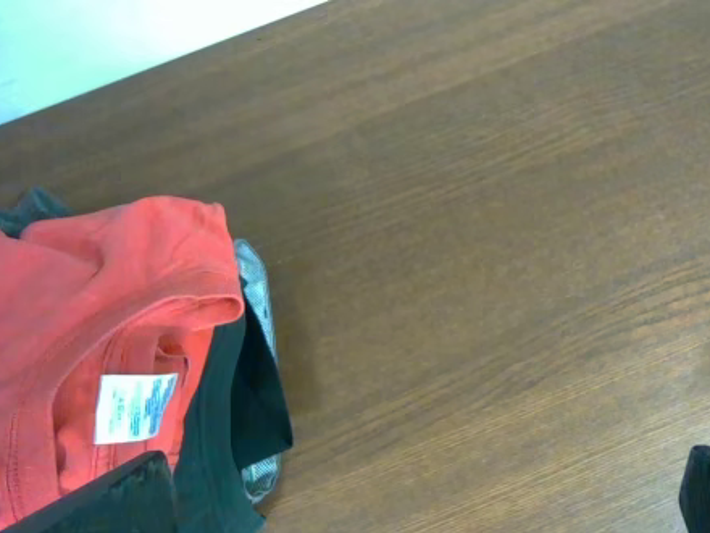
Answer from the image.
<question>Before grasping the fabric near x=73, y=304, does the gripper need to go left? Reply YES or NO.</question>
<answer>YES</answer>
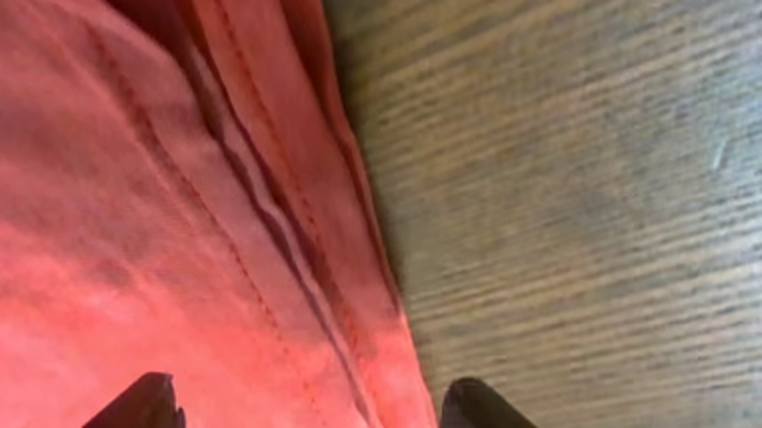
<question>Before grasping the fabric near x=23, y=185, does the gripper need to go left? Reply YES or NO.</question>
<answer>YES</answer>
